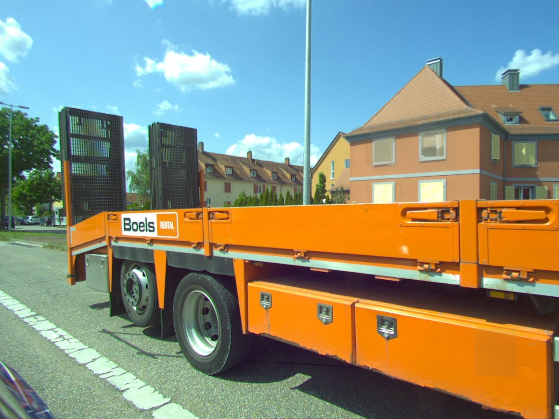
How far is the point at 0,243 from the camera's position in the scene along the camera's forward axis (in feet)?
64.1

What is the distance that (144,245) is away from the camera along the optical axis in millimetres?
4010

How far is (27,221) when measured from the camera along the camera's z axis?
196 ft

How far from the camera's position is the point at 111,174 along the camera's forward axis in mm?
6124

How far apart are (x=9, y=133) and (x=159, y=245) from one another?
34.5 metres

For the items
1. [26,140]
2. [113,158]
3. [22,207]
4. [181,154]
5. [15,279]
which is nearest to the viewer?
[113,158]

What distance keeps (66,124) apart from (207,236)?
4.07m

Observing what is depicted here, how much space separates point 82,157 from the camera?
5.79m

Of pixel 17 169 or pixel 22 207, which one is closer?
pixel 17 169

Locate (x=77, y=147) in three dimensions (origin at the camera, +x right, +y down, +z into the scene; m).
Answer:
(-3.27, -0.97, 5.74)

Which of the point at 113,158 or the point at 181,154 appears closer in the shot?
the point at 113,158

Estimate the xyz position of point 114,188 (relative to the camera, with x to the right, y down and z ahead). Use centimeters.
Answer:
(-288, -36, 619)

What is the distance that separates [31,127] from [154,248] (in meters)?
36.7

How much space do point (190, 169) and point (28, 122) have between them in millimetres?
34417

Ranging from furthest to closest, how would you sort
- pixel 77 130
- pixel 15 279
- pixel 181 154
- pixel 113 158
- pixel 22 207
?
pixel 22 207, pixel 15 279, pixel 181 154, pixel 113 158, pixel 77 130

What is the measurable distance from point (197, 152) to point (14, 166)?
3071cm

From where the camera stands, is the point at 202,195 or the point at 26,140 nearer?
the point at 202,195

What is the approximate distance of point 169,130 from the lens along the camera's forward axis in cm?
692

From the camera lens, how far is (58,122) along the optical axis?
19.0ft

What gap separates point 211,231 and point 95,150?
13.2ft

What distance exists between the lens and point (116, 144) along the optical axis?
6187 mm

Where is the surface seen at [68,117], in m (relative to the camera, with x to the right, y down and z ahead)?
(-3.37, -1.42, 5.68)

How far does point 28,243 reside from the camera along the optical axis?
18.4m
